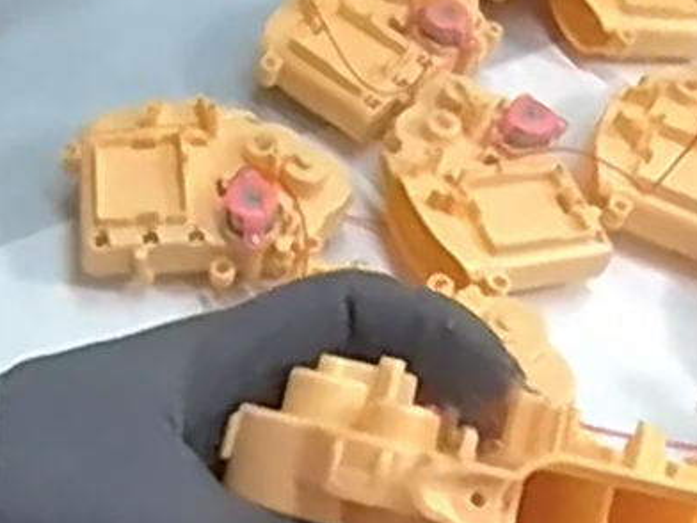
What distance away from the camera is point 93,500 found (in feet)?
0.710

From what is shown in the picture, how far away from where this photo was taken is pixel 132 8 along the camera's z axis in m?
0.533

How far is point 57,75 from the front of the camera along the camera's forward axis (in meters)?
0.502

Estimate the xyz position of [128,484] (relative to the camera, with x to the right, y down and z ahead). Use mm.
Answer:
(-41, 42, 220)

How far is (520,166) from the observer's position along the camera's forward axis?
0.453m

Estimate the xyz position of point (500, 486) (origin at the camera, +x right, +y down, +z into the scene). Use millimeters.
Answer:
(25, 39, 210)

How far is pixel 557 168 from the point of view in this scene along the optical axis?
455 mm

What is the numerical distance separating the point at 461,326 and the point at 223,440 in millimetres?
53

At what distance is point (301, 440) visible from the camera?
0.743 ft

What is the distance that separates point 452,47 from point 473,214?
0.093m

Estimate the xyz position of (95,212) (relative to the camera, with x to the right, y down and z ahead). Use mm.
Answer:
(-88, -17, 409)

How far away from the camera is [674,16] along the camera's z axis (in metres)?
0.534

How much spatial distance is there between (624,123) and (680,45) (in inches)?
3.18

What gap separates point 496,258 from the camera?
1.389 feet

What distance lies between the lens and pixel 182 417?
0.780 feet
